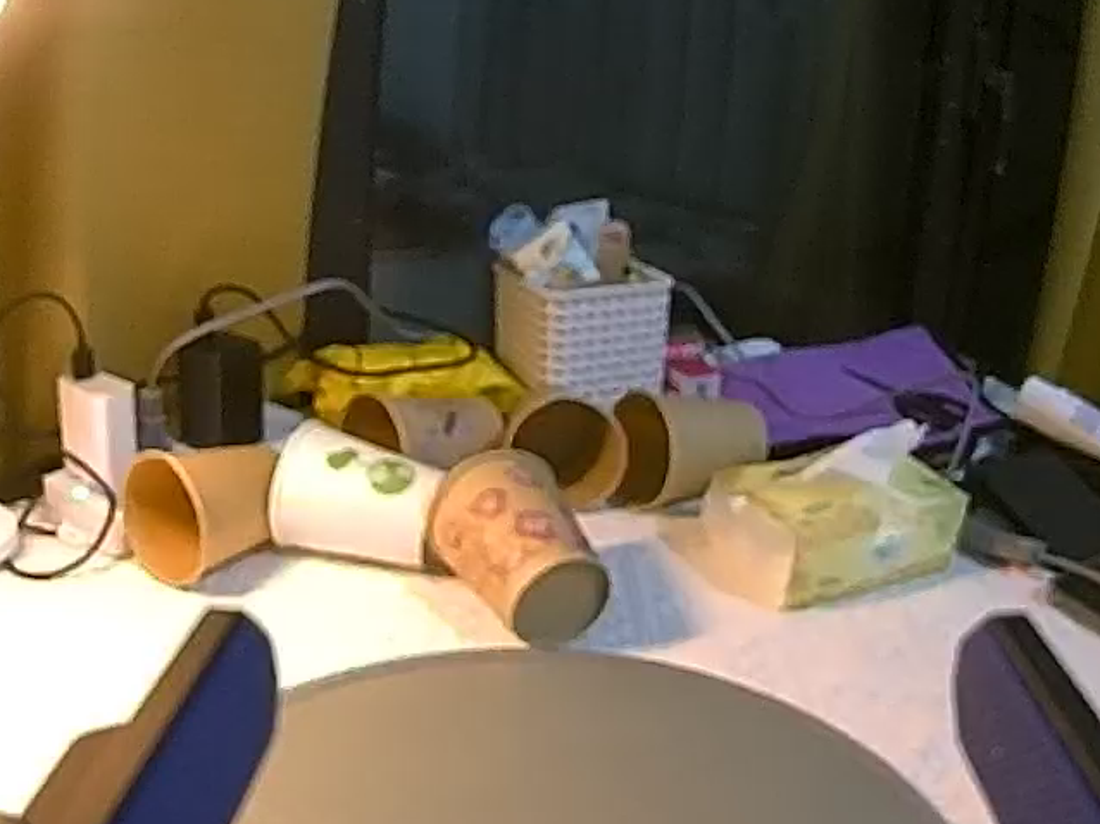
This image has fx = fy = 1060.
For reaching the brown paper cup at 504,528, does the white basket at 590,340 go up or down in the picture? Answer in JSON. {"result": "down"}
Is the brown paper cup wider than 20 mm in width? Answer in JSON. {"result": true}
